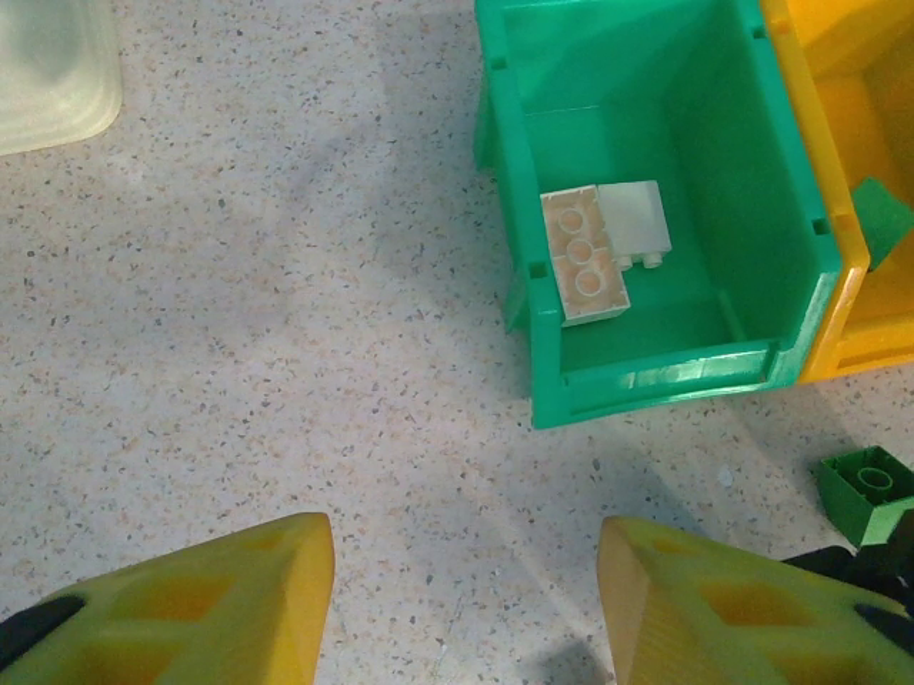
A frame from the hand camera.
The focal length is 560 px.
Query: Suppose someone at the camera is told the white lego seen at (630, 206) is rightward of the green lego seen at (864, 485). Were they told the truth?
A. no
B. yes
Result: A
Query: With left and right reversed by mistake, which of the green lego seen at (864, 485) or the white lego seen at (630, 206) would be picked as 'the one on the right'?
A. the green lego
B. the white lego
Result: B
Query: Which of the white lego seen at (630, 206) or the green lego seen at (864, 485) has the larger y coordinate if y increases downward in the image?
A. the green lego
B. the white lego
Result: A
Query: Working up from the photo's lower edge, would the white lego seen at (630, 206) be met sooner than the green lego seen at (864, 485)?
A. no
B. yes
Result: A
